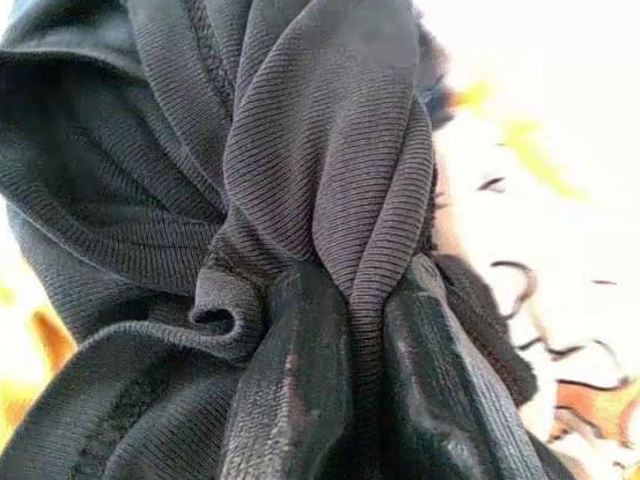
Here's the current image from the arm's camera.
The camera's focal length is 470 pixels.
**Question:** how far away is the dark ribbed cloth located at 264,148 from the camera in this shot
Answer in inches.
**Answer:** That's 3.6 in.

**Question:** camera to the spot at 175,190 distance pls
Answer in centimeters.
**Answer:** The depth is 10.7 cm.

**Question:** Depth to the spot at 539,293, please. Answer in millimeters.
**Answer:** I'd estimate 125 mm.

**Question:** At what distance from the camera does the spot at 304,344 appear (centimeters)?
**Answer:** I'd estimate 6.5 cm.

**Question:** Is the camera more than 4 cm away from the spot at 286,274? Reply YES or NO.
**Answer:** YES.

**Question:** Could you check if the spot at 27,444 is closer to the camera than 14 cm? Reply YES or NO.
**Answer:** YES.

